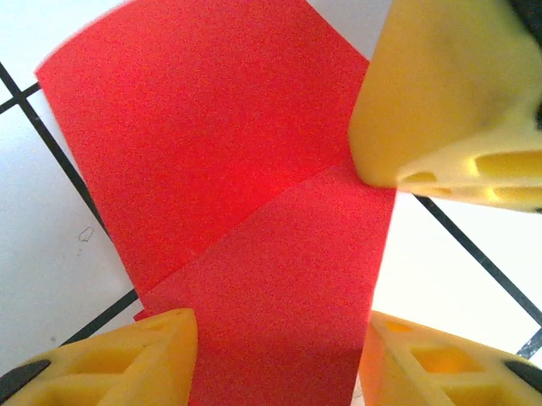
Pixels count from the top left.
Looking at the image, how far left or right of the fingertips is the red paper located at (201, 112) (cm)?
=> Left: 2.9 cm.
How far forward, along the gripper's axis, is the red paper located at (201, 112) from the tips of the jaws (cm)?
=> Around 6.8 cm.
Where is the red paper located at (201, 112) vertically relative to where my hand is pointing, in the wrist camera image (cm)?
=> Up: 4.6 cm.
